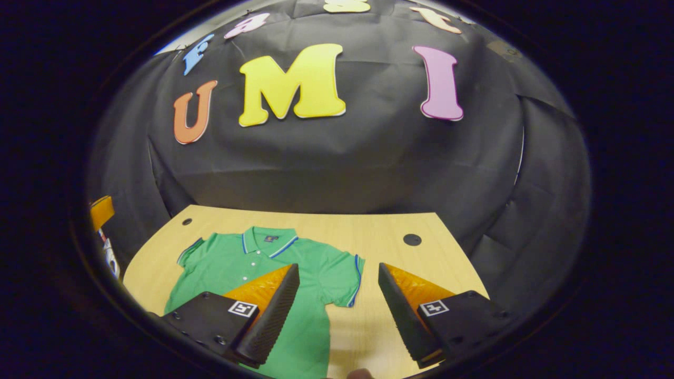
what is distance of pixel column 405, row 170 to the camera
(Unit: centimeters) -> 47.7 centimeters
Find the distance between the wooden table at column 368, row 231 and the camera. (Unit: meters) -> 0.479 meters
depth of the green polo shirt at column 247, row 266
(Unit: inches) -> 13.3 inches
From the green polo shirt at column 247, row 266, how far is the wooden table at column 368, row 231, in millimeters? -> 352 millimeters
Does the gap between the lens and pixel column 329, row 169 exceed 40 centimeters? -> Yes
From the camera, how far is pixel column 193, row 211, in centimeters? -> 58.7 centimeters
